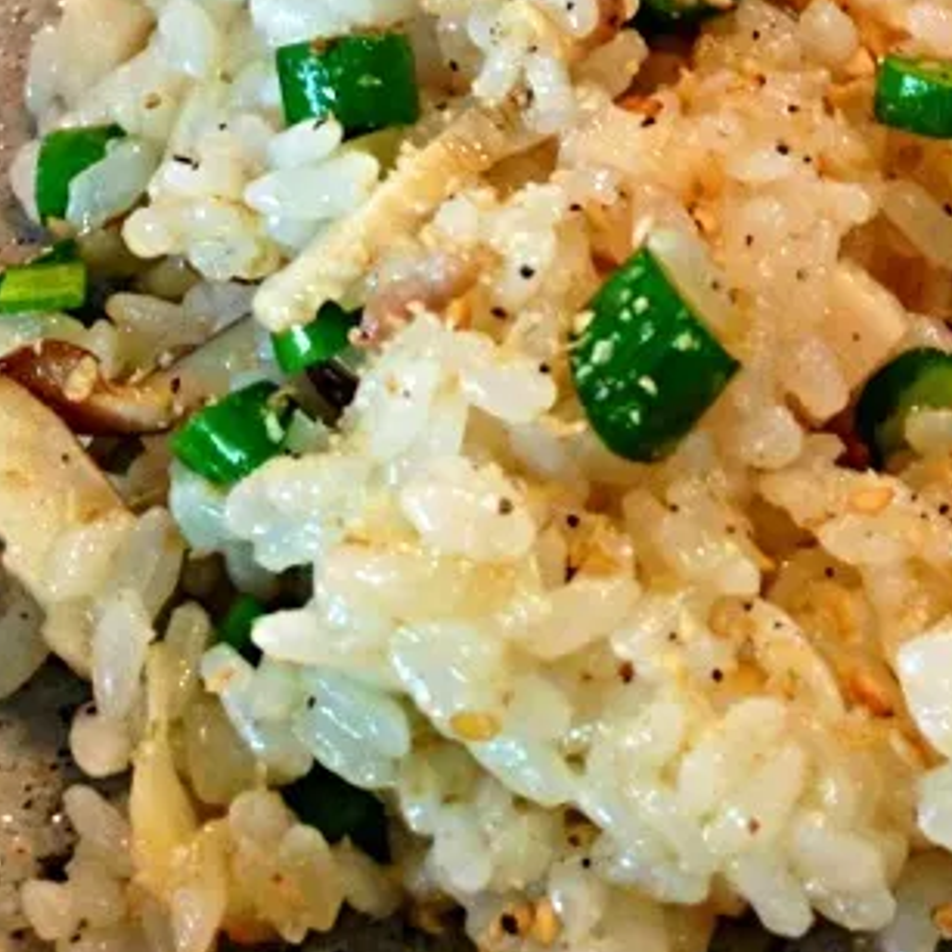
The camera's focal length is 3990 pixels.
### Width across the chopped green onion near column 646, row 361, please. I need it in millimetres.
Approximately 12 mm.

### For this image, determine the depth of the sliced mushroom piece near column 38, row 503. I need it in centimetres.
Its depth is about 29.6 cm.

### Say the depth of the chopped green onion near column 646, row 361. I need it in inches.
11.2 in, roughly.

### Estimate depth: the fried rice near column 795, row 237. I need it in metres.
It's roughly 0.297 m from the lens.

